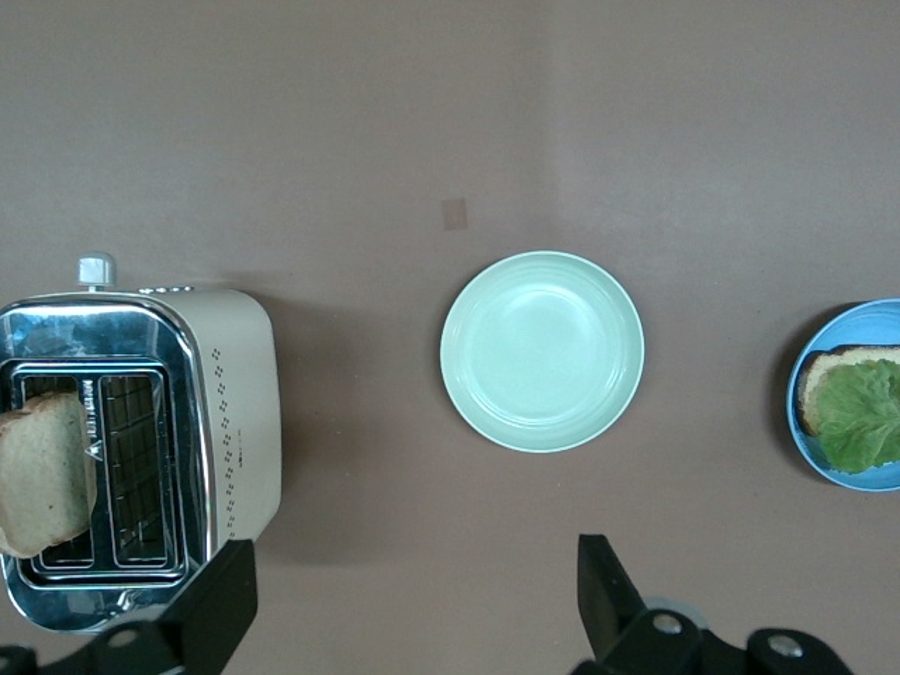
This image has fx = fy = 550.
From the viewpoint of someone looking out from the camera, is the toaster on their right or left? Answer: left
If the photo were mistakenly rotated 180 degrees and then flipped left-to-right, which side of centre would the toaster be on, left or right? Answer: left
